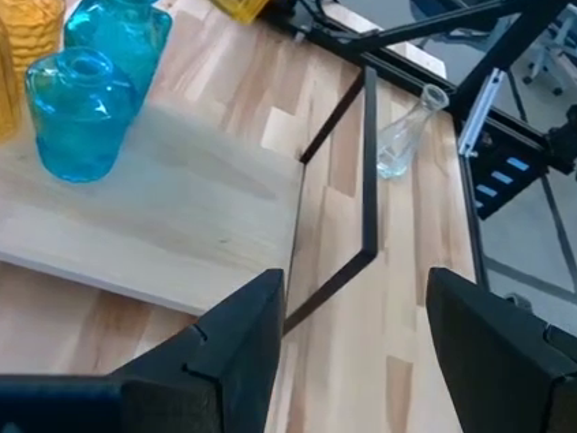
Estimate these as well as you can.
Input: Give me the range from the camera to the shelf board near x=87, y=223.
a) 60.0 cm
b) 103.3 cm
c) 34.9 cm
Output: c
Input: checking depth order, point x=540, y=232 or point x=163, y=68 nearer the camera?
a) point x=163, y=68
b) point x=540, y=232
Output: a
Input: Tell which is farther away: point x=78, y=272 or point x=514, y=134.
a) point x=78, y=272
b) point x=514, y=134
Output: b
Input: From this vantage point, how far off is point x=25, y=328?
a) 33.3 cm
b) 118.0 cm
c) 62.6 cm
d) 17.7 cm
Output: a
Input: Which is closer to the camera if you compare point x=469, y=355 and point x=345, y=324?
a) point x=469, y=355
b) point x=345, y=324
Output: a
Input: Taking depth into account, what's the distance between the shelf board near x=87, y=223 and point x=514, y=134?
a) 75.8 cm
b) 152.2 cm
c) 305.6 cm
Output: a
